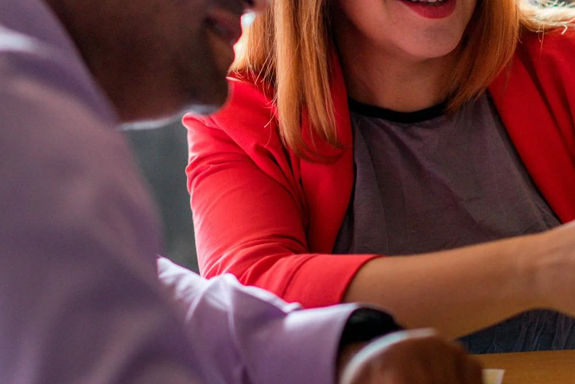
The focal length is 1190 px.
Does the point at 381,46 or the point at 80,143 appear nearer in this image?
the point at 80,143

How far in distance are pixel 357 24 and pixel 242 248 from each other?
1.28 ft

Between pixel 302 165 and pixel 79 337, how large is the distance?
1.00 metres

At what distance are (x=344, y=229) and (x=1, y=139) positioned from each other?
3.25 feet

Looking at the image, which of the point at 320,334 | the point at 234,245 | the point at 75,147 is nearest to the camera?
the point at 75,147

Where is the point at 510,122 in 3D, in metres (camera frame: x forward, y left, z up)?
(1.59, -0.30, 0.09)

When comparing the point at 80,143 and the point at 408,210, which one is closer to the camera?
the point at 80,143

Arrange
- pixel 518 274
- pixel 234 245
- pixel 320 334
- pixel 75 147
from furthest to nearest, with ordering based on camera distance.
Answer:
pixel 234 245
pixel 518 274
pixel 320 334
pixel 75 147

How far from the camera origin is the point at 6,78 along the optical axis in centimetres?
61

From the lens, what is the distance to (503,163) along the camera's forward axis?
1583 mm

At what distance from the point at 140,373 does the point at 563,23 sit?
1273mm

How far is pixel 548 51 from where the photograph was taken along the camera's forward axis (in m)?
1.64

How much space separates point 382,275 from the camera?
4.16ft

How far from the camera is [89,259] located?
0.56 m

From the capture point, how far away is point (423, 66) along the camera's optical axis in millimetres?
1650

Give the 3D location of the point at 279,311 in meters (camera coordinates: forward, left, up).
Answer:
(1.05, 0.01, -0.10)

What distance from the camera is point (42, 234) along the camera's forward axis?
22.2 inches

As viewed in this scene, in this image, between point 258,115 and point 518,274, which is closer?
point 518,274

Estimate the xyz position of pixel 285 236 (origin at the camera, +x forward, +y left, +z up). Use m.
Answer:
(1.45, 0.00, -0.05)

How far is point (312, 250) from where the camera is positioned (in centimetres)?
153

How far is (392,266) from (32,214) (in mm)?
744

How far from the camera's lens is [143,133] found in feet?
11.1

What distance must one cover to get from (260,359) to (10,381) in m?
0.47
